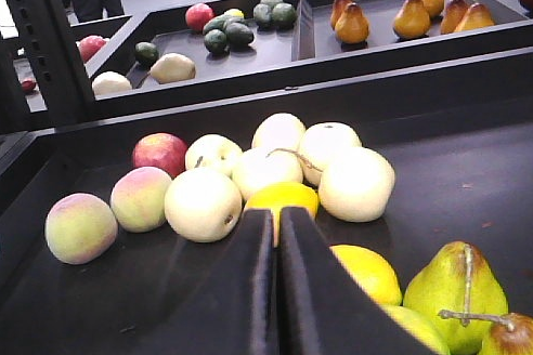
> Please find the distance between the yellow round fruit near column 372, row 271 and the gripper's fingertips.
14 in
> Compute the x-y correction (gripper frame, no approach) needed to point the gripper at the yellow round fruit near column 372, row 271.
right by 3 in, down by 8 in
